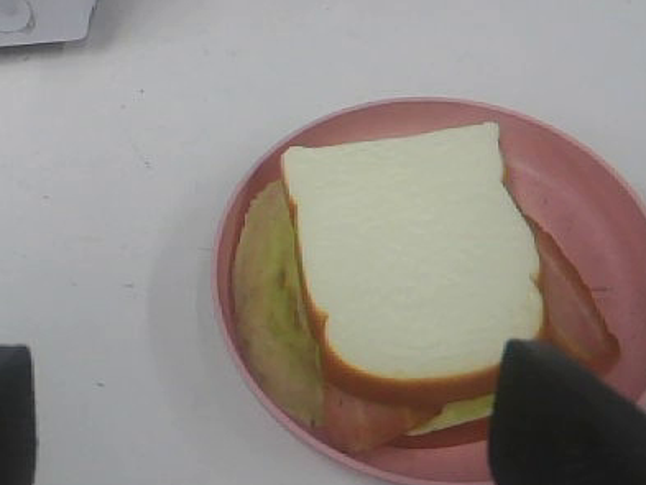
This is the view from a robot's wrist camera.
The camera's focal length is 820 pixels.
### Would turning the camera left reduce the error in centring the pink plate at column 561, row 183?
No.

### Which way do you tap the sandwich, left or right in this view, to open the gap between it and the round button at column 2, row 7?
Right.

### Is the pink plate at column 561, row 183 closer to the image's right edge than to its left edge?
Yes.

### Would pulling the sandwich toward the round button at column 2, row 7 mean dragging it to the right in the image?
No.

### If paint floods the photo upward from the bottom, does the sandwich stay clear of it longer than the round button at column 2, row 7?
No.

